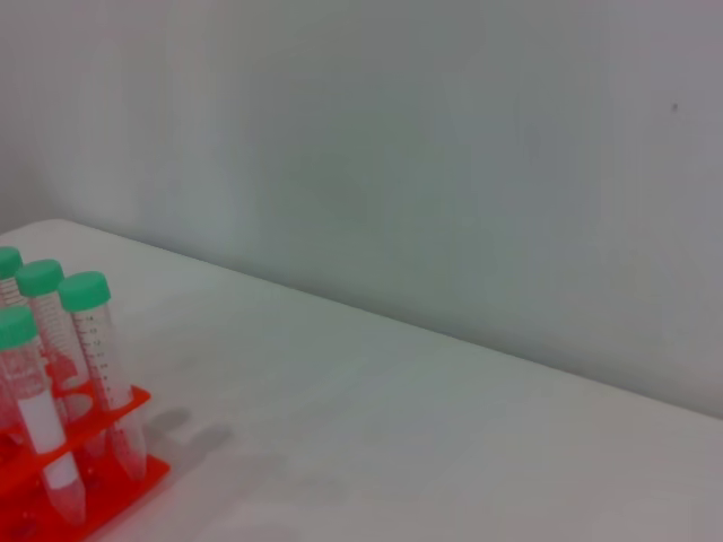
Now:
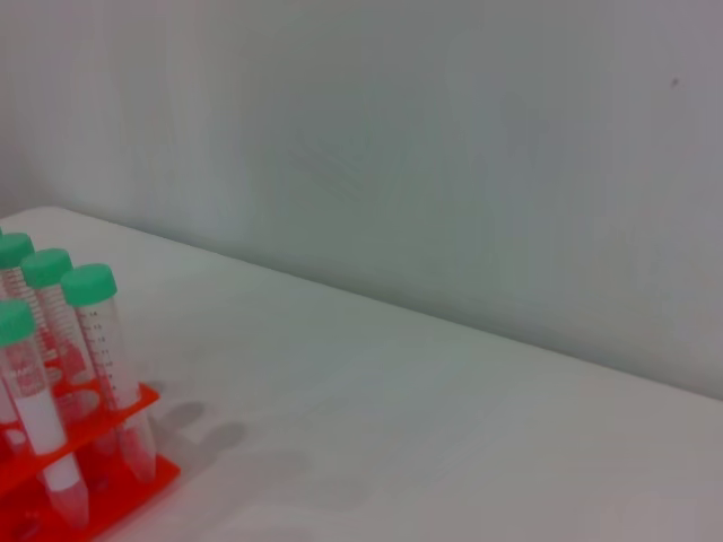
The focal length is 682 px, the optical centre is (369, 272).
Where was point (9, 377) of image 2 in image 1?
[12, 379]
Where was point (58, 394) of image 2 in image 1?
[55, 396]
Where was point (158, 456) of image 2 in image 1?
[149, 455]
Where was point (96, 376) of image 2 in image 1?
[90, 379]
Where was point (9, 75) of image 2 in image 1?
[11, 91]
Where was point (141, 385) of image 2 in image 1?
[133, 387]
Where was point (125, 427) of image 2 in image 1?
[118, 427]
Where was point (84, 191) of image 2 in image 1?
[82, 204]
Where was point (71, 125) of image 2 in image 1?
[71, 140]
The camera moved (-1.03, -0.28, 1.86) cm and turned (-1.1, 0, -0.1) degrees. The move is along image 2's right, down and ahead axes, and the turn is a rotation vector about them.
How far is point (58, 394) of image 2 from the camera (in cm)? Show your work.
In image 1: (55, 396)
Lens distortion: small
With the camera's turn undone = (55, 396) rotated by (1.1, 0, 0.1) degrees = (56, 382)
Parallax in y = 382 - 394 = -12 px
Pixels from centre = 382 - 272 = 110 px
Depth = (focal length × move down - pixels from centre × move ahead) / parallax = (682 × (-0.28) - 110 × 1.86) / (-12) = (-190.96 - 204.6) / (-12) = -395.56 / (-12) = 33.0 cm
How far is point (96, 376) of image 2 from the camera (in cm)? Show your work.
In image 1: (90, 379)
Lens distortion: small
With the camera's turn undone = (90, 379) rotated by (1.1, 0, 0.1) degrees = (91, 365)
Parallax in y = 365 - 376 = -11 px
Pixels from centre = 365 - 272 = 93 px
Depth = (focal length × move down - pixels from centre × move ahead) / parallax = (682 × (-0.28) - 93 × 1.86) / (-11) = (-190.96 - 172.98) / (-11) = -363.94 / (-11) = 33.1 cm
